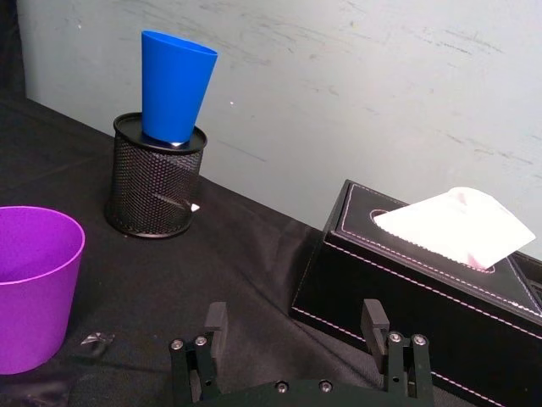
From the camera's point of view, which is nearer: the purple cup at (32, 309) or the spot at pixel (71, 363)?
The purple cup at (32, 309).
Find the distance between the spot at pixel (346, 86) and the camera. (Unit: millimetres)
About 608 mm.
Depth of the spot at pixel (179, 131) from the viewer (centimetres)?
About 29.5 cm.
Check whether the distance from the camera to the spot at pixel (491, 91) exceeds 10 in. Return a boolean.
True
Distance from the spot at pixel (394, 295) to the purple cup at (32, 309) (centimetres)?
About 23.2 cm.
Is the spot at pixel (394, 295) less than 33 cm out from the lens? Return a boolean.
True
